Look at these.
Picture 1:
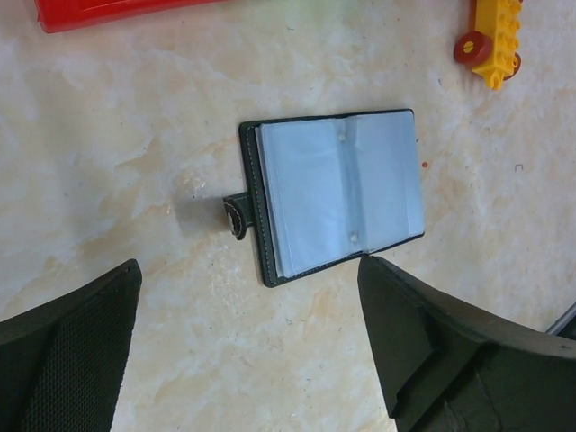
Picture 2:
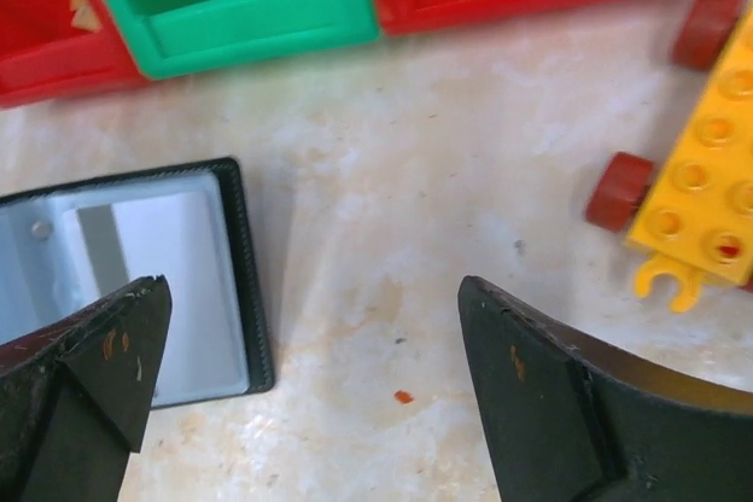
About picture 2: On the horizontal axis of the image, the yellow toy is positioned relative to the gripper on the right.
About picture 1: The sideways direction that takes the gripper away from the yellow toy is left.
